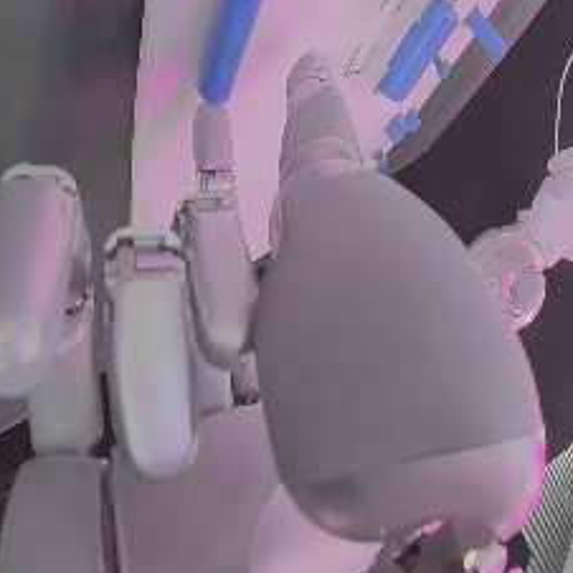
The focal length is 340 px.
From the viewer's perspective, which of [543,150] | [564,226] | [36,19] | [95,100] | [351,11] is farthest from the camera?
[543,150]

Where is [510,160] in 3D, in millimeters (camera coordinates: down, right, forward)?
(-213, 528, 673)

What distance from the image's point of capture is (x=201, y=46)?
107 mm

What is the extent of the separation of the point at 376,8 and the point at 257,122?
8.1 centimetres

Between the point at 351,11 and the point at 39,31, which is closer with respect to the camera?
the point at 39,31

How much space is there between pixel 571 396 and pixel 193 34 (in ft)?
4.282

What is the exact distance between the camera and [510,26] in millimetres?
415

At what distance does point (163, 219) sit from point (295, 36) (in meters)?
0.108

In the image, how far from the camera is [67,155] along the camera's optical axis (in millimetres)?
110

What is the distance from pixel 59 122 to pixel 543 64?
842 mm

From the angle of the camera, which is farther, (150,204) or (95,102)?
(150,204)

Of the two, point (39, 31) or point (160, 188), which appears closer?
point (39, 31)

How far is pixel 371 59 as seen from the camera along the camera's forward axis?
0.170 metres

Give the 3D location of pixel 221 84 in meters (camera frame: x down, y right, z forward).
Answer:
(-0.056, -0.023, 0.110)

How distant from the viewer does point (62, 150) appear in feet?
0.349

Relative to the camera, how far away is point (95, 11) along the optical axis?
7.5cm

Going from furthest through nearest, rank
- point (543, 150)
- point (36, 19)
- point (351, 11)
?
point (543, 150)
point (351, 11)
point (36, 19)

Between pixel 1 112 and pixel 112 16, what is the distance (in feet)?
0.141

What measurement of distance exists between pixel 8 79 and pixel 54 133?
0.027 metres

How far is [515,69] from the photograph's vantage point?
58.5cm

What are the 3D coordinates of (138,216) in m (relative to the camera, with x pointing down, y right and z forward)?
(-0.027, -0.078, 0.167)

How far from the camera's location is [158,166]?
0.146m

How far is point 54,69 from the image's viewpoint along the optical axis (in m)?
0.080
